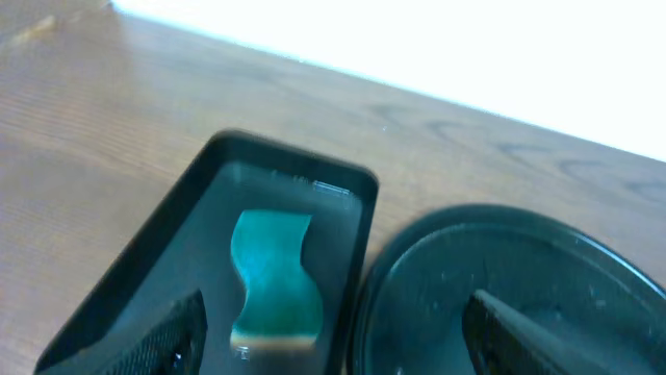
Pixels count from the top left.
Q1. I'm the arm. In my wrist camera, how far is the green sponge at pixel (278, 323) above or below where I'm pointing? [metres] Leave out the unit. Positive means up.
A1. -0.133

Q2. In this picture, the small rectangular tray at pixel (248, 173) is left of the gripper or right?
A2. left

Q3. Horizontal alignment with the green sponge requires moving which way, left or right?
A3. left

Q4. Estimate the distance from the camera to the green sponge. [metres] Leave out the unit.
A4. 0.256

Q5. Tell me the along-axis distance from the gripper's tips to the small rectangular tray. [metres] Leave out the unit.
A5. 0.286

